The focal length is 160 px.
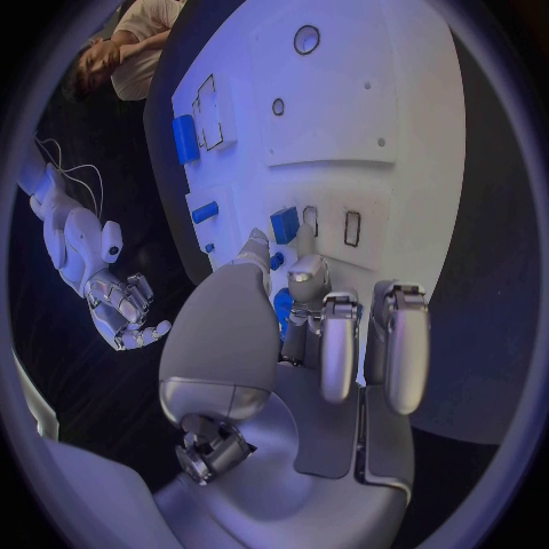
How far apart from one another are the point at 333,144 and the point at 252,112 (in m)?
0.09

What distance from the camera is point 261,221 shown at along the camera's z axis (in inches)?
6.92

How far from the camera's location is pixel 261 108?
0.359 ft

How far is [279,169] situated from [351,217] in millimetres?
74

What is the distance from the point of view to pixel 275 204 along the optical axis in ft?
0.49

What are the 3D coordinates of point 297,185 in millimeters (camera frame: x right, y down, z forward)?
(18, -62, 127)

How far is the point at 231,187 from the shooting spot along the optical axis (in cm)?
18.0

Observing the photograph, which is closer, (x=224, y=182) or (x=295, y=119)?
(x=295, y=119)

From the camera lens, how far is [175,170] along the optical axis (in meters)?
0.26

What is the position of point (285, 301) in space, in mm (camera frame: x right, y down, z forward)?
(11, 27, 198)

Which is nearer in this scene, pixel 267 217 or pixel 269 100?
pixel 269 100

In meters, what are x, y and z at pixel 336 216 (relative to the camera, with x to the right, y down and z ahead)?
(0.048, -0.037, 0.117)

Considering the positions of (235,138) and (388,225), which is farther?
(235,138)

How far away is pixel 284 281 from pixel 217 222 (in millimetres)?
117

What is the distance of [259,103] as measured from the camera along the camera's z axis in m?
0.11

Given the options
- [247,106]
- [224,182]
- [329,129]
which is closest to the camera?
[329,129]

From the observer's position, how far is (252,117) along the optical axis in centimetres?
12.4

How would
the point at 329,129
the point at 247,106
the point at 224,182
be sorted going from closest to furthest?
1. the point at 329,129
2. the point at 247,106
3. the point at 224,182

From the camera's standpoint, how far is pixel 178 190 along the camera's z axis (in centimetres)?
28.1

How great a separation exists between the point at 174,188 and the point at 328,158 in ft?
1.13

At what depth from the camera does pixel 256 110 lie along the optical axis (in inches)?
4.62

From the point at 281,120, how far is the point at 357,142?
0.06 m

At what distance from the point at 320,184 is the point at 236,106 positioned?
116mm
